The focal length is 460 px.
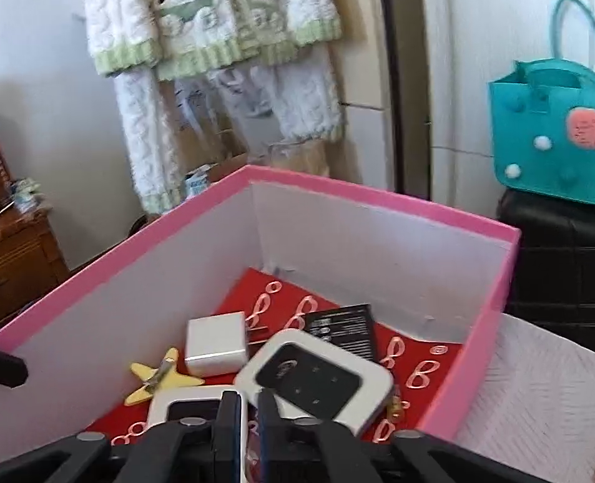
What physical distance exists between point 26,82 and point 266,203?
1283 millimetres

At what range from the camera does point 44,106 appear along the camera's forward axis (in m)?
1.289

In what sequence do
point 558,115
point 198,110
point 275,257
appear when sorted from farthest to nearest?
point 198,110 > point 558,115 > point 275,257

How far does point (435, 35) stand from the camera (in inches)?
35.77

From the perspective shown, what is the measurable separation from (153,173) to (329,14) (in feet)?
1.832

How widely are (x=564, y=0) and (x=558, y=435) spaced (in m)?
0.820

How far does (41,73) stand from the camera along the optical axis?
124.8 cm

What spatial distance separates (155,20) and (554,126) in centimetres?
76.6

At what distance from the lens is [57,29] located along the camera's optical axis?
123.1 centimetres

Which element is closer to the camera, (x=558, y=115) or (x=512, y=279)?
(x=558, y=115)

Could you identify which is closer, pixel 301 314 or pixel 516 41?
pixel 301 314

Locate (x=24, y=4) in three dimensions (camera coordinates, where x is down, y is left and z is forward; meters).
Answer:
(-0.775, 0.806, 1.125)

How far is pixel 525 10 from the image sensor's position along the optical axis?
0.757 m

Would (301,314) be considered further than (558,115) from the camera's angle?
No

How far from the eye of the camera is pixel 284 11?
40.01 inches

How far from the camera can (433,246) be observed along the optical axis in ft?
0.937

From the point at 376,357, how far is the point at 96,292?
0.181 metres

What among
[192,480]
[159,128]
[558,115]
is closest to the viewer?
[192,480]

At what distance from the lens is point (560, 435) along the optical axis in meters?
0.245

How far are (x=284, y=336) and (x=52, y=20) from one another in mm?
1413

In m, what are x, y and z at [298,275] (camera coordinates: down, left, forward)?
(0.027, -0.001, 0.374)

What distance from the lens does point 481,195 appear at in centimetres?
103.3

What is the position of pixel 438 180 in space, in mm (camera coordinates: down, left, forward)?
(-153, -344, 1090)
